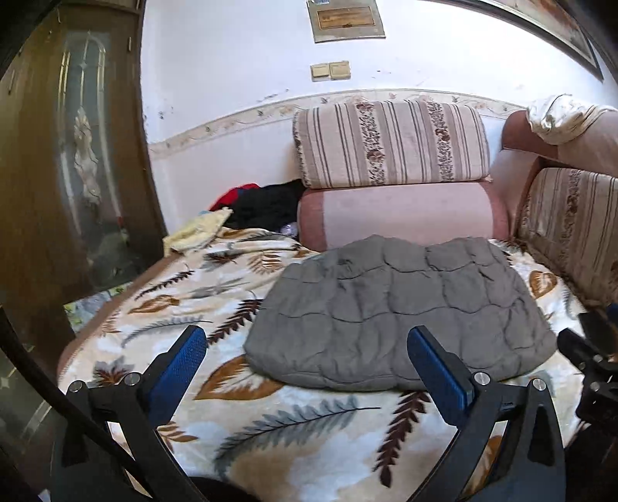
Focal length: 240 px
Find the distance between the folded grey quilted garment at column 397, row 308 and the camera. [cm] Just the number. 32.9
How far off is the folded grey quilted garment at column 397, row 308 from the spot at pixel column 197, row 198? [cm] Just the number. 119.6
Estimate the camera's range to the spot at pixel column 277, row 142. [cm] Just the number. 98.6
Estimate how far from the lens the spot at pixel column 481, row 193 is. [cm] Just the number. 68.7
depth of the spot at pixel column 449, row 184
[cm] Just the number. 73.6
Determine the distance from the spot at pixel column 449, row 184 to the spot at pixel column 348, row 279. [cm] Just the number. 63.7
depth from camera for the spot at pixel column 348, row 279
[cm] Just the number. 41.4
